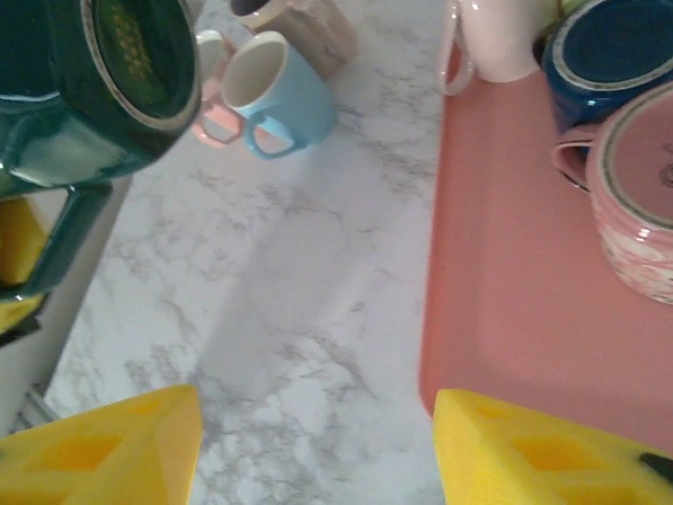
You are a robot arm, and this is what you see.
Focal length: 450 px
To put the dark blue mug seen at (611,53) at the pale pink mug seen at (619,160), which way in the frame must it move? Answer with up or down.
Down.
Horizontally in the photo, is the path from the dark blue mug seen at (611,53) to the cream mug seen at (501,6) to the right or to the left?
Left.
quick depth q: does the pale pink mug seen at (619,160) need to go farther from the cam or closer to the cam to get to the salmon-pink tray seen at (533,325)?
Farther.
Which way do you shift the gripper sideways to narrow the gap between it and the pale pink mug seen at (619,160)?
Right.
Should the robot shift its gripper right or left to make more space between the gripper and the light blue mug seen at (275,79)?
Right.
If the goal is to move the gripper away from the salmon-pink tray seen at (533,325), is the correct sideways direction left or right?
Left.
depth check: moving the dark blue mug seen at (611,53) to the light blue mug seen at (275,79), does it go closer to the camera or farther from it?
Farther.
